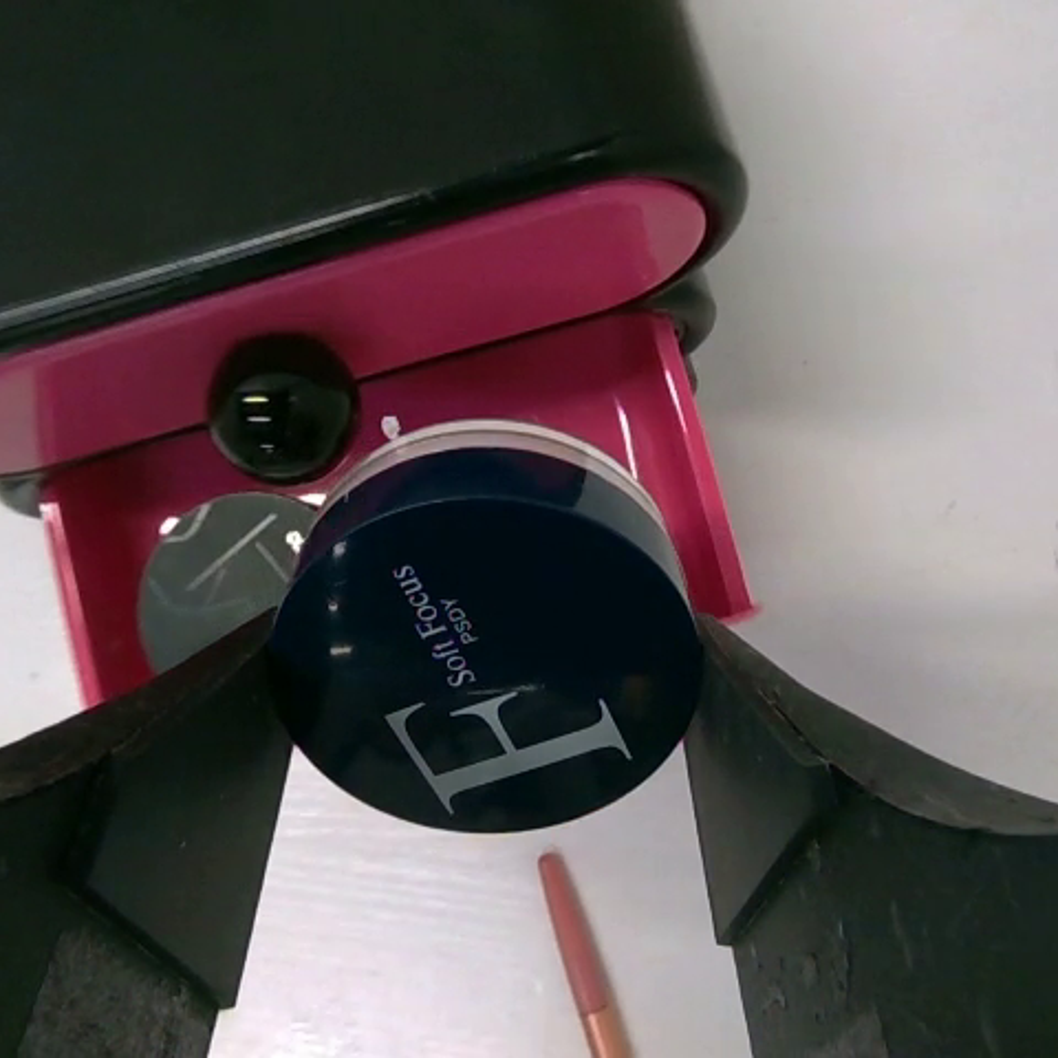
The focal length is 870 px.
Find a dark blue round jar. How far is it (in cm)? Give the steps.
Location: (499, 640)
Endpoints: (276, 625), (693, 625)
Apparent size = 693 - 276 = 417 px
Actual size: about 5.9 cm
Distance from the camera = focal length * actual size / apparent size = 870 * 5.9 / 417 = 12.3 cm
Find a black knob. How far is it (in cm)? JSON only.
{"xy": [285, 406], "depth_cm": 16.3}
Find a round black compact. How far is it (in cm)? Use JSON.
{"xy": [212, 587], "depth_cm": 22.4}
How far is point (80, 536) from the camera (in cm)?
22.9
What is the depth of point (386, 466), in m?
0.129
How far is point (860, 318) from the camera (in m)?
0.319
